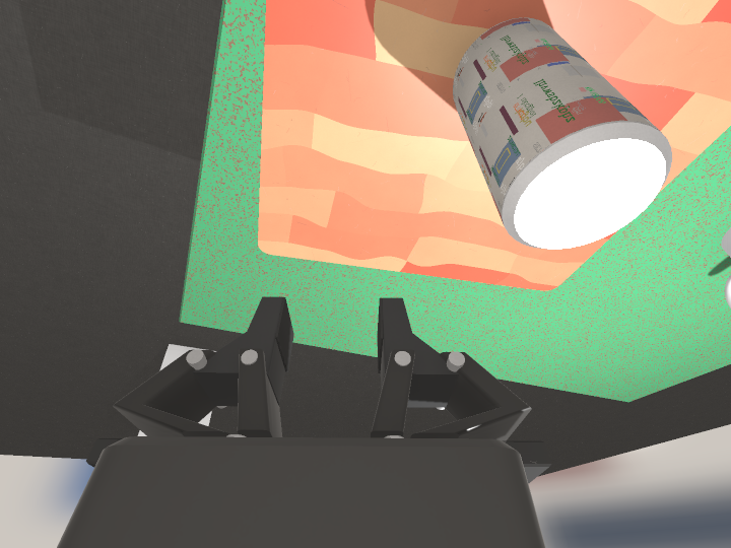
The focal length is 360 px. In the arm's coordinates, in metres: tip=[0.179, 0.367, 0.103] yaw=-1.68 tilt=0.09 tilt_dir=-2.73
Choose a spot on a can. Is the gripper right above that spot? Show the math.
Can: pixel (555, 138)
Spot straight below the gripper: (338, 95)
Gap right in the picture ≈ 0.085 m
Gap up in the picture ≈ 0.036 m (as if seen from straight overhead; perspective puts the point's pixel below the landing spot)
Picture right, in the arm's axes = (cos(yaw), sin(yaw)) = (cos(-1.68), sin(-1.68)) = (-0.109, -0.994)
Picture up, in the arm's axes = (-sin(yaw), cos(yaw)) = (0.994, -0.109)
Move = gap right × picture right + gap up × picture up = 0.085 × (-0.109, -0.994) + 0.036 × (0.994, -0.109) = (0.027, -0.088) m
Goal = tip + move = (0.179, 0.367) + (0.027, -0.088) = (0.206, 0.279) m
Length of the move = √(0.027² + (-0.088)²) = 0.092 m
Lined up (within 0.02 m)? 0.092 ≥ 0.02, so no
